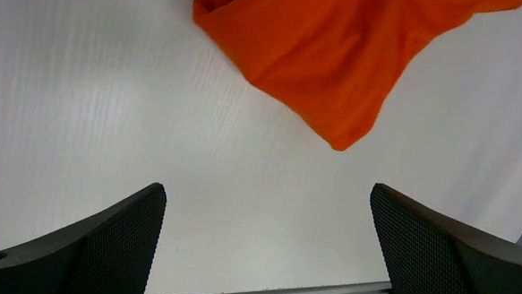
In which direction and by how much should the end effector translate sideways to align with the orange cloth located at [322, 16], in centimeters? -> 3.3 to the right
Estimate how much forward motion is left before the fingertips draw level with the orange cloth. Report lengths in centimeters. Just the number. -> 11.5
